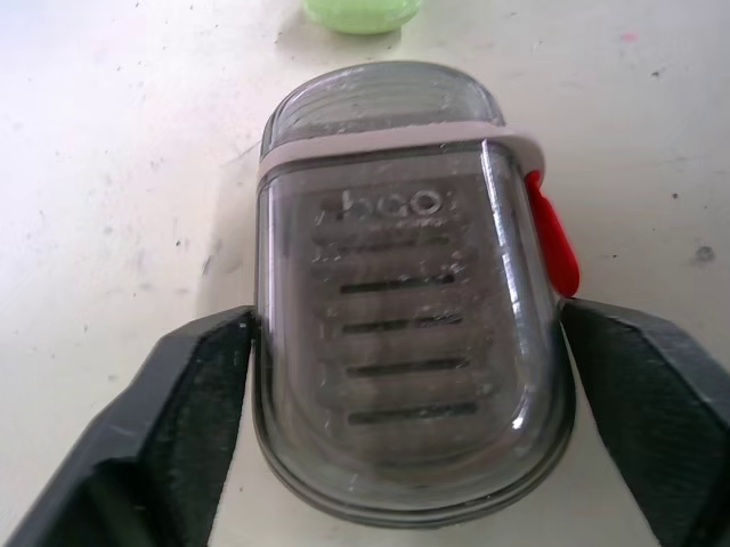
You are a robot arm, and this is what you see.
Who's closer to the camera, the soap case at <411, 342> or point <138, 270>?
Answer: the soap case at <411, 342>
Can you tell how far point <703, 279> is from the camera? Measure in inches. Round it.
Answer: around 5 in
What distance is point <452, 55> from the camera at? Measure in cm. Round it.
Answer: around 17 cm
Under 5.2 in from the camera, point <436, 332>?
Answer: yes
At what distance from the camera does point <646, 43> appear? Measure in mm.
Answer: around 163 mm
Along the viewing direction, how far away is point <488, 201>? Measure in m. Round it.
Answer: around 0.10 m
